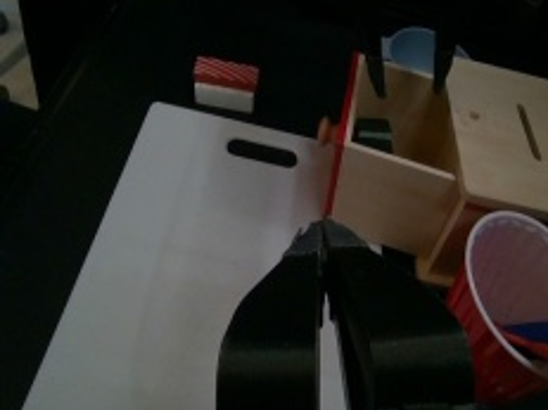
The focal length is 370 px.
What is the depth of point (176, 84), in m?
0.428
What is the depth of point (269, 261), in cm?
32.4
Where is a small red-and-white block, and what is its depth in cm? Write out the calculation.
Pixel: (219, 84)
Edges: (195, 78), (255, 90)
Span in the image = √((255 - 195)² + (90 - 78)²) = 61 px
Real span ≈ 6.5 cm
Distance from the camera = focal length · real span / span in the image = 370 · 6.5 / 61 = 39.4 cm
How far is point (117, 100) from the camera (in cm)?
39.7
